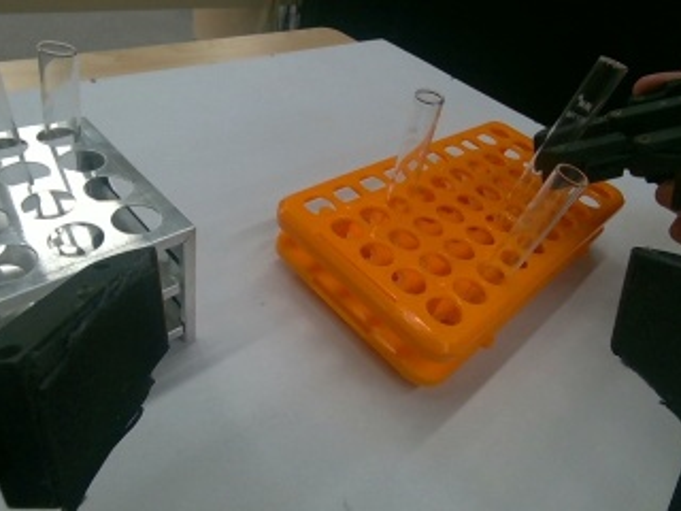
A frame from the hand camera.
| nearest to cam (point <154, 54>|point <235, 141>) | point <235, 141> |
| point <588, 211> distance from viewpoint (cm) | 31.5 |
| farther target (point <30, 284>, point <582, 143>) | point <582, 143> |
